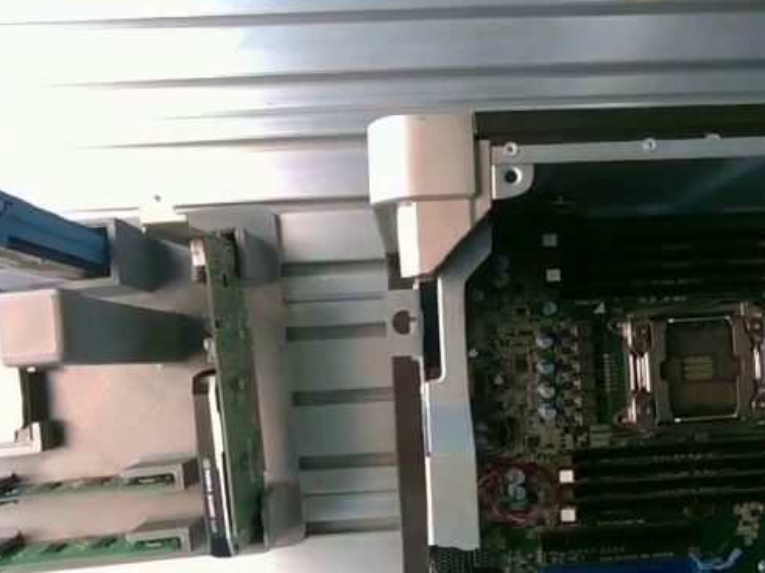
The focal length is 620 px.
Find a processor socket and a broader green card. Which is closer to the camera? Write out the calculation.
Processor socket: pixel (687, 362), depth ≈ 36.3 cm
Broader green card: pixel (231, 376), depth ≈ 31.2 cm
Comparison: 31.2 < 36.3
Closer: broader green card
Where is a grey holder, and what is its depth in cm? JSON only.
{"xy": [66, 335], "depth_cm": 23.5}
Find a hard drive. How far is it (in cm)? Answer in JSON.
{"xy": [2, 240], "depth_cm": 25.2}
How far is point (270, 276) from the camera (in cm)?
37.3
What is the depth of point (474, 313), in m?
0.363
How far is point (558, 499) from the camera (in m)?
0.357
